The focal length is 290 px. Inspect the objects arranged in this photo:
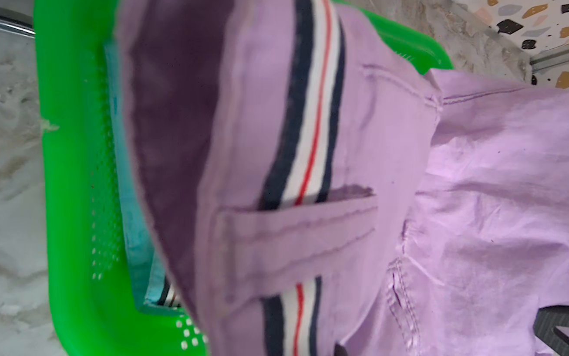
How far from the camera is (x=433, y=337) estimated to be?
159mm

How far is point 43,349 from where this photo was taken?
242 mm

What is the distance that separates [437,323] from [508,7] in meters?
0.573

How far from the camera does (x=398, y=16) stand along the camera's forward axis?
1.387ft

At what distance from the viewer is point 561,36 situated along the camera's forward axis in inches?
21.28

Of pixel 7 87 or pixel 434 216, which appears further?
pixel 7 87

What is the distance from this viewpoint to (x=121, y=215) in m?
0.238

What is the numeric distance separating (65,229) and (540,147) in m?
0.280

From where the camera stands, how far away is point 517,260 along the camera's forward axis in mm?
161

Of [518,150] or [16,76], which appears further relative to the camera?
[16,76]

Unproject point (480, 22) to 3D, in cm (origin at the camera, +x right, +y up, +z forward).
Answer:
(37.0, 27.2, 52.6)

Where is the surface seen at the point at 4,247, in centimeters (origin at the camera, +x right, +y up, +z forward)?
(-20.3, -4.8, 23.3)

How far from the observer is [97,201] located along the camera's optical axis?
19.9 cm

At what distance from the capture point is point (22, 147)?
0.238 meters

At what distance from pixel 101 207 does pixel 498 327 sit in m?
0.262

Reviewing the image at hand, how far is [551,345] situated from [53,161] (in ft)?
0.993

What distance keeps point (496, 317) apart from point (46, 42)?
28.7 centimetres

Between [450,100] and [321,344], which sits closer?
[321,344]

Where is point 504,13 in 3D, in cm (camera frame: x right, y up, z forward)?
(40.1, 27.9, 50.3)

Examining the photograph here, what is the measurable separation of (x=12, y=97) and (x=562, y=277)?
0.386 metres

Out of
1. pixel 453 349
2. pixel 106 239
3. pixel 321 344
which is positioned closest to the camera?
pixel 321 344

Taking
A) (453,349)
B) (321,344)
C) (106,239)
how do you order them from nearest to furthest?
1. (321,344)
2. (453,349)
3. (106,239)

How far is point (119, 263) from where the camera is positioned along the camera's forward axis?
0.234 metres
